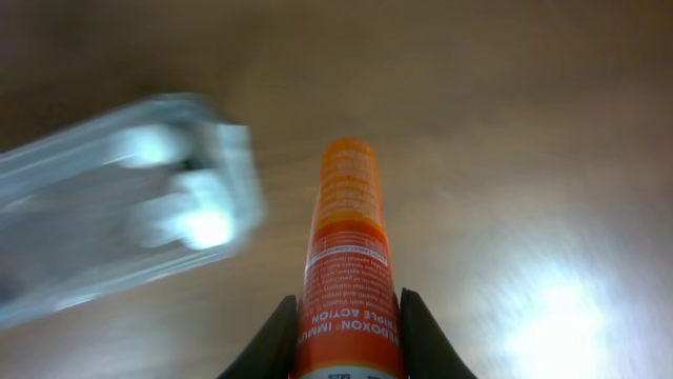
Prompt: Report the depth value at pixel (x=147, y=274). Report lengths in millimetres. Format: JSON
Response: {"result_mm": 384}

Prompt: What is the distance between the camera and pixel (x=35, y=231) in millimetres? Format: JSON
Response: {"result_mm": 393}

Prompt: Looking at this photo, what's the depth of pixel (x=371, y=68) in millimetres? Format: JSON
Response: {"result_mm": 344}

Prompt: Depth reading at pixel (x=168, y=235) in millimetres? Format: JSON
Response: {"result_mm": 377}

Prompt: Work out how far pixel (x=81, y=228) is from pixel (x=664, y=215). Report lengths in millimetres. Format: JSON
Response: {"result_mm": 611}

